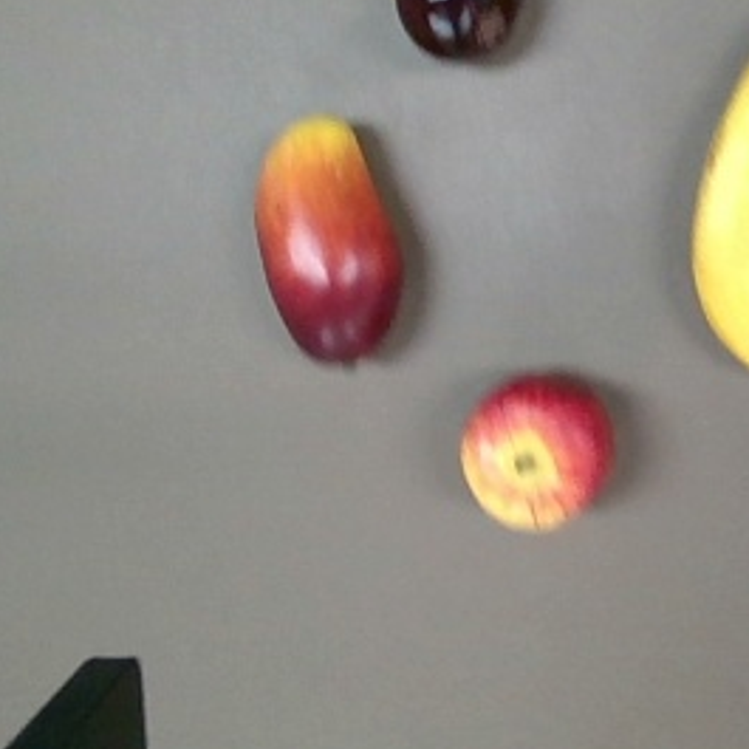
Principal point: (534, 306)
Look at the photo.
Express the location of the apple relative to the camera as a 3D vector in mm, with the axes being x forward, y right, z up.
(500, 2, -69)
